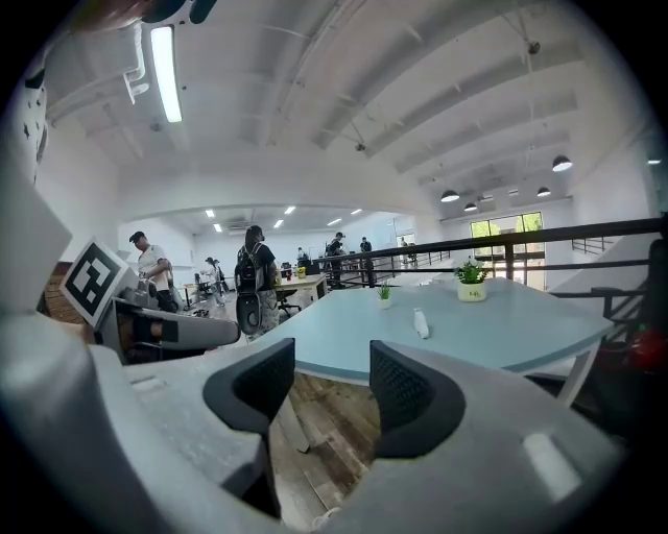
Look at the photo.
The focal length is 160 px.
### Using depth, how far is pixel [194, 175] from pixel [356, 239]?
~489.8 cm

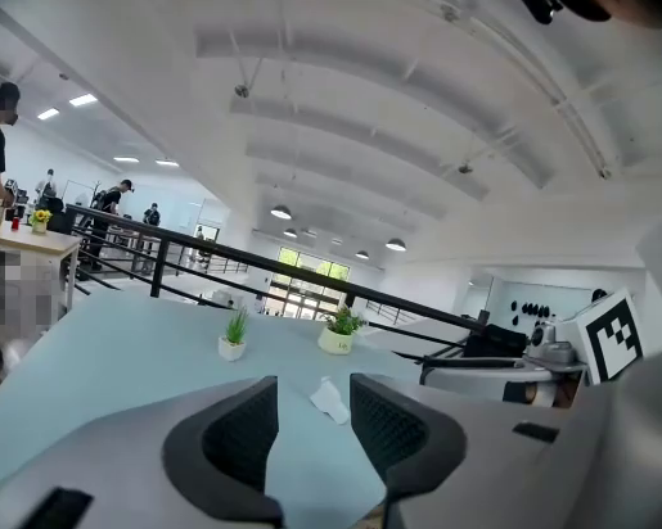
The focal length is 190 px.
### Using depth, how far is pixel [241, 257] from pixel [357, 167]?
~393.7 cm

